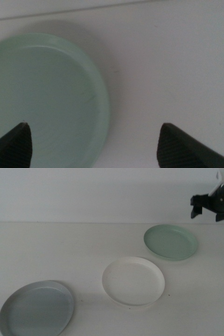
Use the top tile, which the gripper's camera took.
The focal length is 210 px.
Along the camera's viewing axis, the green bowl located at (28, 99) is 0.261 metres out.
Lining my fingers up with the green bowl located at (28, 99) takes a sideways move of 0.073 metres left.
